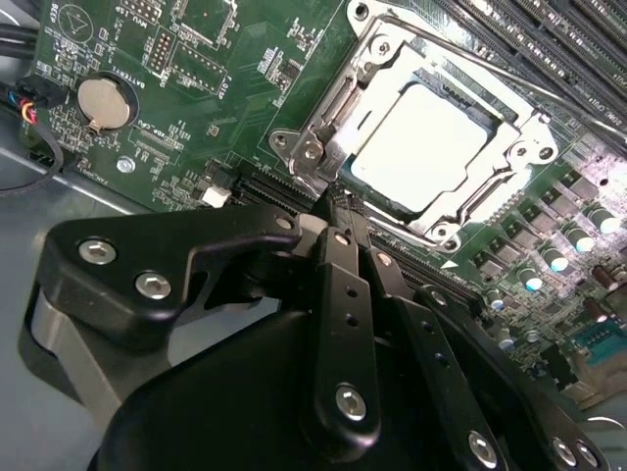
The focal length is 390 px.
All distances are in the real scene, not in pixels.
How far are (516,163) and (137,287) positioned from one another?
5.85 inches

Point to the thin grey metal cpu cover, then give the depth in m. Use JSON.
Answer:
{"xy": [509, 137], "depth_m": 0.149}

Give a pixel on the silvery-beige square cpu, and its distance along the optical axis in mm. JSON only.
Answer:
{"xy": [424, 147], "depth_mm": 151}

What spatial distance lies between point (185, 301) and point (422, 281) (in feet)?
0.488

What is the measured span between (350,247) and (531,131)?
93 mm

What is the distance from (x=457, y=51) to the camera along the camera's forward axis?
0.449 ft

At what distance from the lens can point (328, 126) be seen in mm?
151

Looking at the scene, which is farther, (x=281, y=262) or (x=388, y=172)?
(x=388, y=172)

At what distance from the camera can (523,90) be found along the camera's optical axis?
145 mm

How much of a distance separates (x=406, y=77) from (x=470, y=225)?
0.077 metres

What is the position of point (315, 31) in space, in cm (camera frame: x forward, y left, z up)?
(13.8, -0.2, 7.2)

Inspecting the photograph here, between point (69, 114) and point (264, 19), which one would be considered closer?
point (264, 19)

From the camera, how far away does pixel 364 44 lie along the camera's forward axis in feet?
0.442

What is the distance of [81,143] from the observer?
0.543ft

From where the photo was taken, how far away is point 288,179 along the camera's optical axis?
0.559 ft

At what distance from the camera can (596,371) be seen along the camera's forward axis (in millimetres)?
209

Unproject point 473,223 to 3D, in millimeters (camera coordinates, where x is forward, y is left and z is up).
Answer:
(179, -75, 5)

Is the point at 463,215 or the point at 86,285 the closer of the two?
the point at 86,285

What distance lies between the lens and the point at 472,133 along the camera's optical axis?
14.8cm
